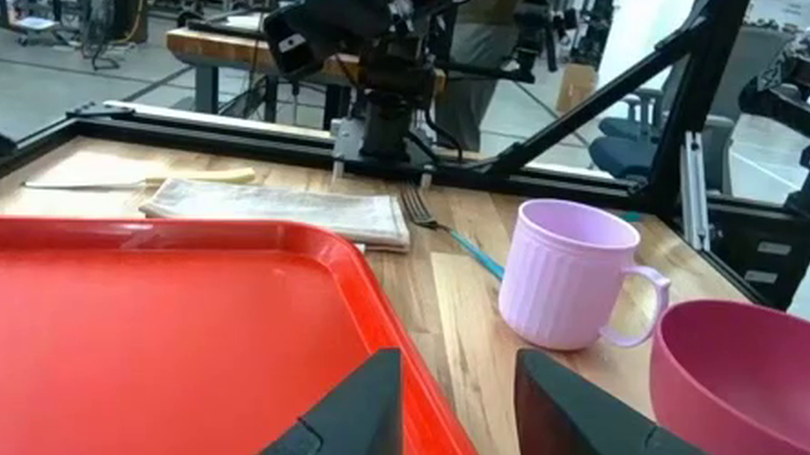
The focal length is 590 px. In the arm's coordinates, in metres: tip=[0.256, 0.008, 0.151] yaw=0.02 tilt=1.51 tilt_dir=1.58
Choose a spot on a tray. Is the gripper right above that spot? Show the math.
Tray: at (70, 355)
Where the gripper would land: below the image
Offset right in the image ~ -0.195 m
Offset up in the image ~ 0.207 m
Image right, in the arm's axes = (cos(yaw), sin(yaw)) = (cos(0.02), sin(0.02)) = (1.000, 0.020)
Image up, in the arm's axes = (-sin(yaw), cos(yaw)) = (-0.020, 1.000)
Move = offset right * image right + offset up * image up = -0.195 * (1.000, 0.020) + 0.207 * (-0.020, 1.000) = (-0.199, 0.203) m
New position = tip + move = (0.256, 0.008) + (-0.199, 0.203) = (0.057, 0.211) m
Distance to move = sqrt((-0.199)**2 + 0.203**2) = 0.284 m
Lined up (within 0.02 m)? 0.284 >= 0.02, so no
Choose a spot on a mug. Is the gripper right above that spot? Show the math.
Mug: at (572, 264)
Where the gripper would land: below the image
Offset right in the image ~ 0.109 m
Offset up in the image ~ 0.275 m
Image right, in the arm's axes = (cos(yaw), sin(yaw)) = (cos(0.02), sin(0.02)) = (1.000, 0.020)
Image up, in the arm's axes = (-sin(yaw), cos(yaw)) = (-0.020, 1.000)
Move = offset right * image right + offset up * image up = 0.109 * (1.000, 0.020) + 0.275 * (-0.020, 1.000) = (0.103, 0.277) m
New position = tip + move = (0.256, 0.008) + (0.103, 0.277) = (0.359, 0.285) m
Distance to move = sqrt(0.103**2 + 0.277**2) = 0.296 m
Lined up (within 0.02 m)? 0.296 >= 0.02, so no
